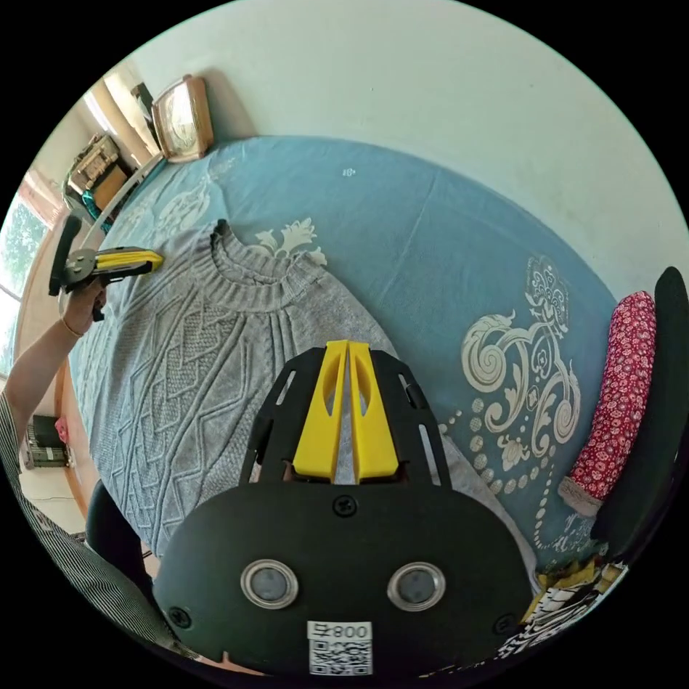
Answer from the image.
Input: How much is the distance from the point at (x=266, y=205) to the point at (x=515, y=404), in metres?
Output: Just about 0.437 m.
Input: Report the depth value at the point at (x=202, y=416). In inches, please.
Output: I'd estimate 7.5 in.
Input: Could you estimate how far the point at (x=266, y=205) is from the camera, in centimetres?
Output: 26.6 cm.
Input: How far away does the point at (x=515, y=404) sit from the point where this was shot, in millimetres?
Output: Somewhere near 174 mm.
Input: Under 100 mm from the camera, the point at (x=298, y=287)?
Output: nope
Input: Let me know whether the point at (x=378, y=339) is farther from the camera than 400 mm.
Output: nope
